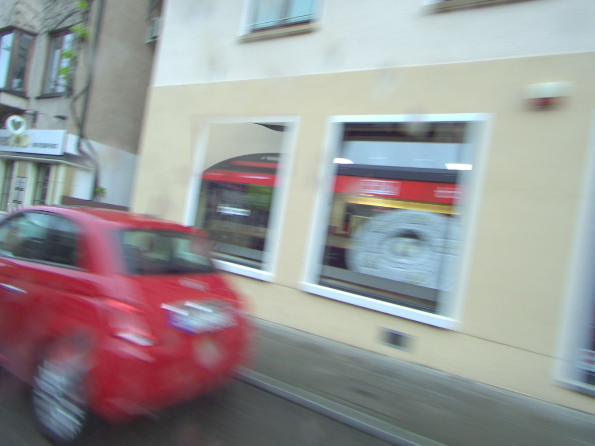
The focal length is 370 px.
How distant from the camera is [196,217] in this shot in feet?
23.6

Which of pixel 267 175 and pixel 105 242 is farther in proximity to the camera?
pixel 267 175

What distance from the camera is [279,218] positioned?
5.95 m

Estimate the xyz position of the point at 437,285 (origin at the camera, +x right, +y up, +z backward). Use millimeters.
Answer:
(1789, -773, -4727)

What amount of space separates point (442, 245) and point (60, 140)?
372 inches

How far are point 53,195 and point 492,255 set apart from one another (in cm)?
997

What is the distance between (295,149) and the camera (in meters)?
5.87

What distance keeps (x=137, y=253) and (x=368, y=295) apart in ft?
10.9

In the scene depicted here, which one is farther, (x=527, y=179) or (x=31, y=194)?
(x=31, y=194)

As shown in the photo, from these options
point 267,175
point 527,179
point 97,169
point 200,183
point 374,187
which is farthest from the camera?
point 97,169

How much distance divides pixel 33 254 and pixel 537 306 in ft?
16.4

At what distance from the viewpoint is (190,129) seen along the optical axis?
281 inches

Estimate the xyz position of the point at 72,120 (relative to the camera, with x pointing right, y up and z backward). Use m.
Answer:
(-5.80, 2.55, -9.38)

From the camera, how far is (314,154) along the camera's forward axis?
5728mm

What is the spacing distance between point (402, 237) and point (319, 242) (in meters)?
1.23

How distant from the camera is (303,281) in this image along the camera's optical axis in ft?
18.4

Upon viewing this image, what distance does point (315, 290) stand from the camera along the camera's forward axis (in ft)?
17.9

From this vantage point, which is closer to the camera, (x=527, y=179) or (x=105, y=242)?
(x=105, y=242)

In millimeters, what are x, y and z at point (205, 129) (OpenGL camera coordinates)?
(-1764, 1714, -7004)

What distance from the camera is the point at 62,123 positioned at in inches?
372

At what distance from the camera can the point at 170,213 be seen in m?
7.19

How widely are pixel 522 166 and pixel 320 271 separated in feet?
9.47

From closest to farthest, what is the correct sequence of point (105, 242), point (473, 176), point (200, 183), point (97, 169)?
1. point (105, 242)
2. point (473, 176)
3. point (200, 183)
4. point (97, 169)
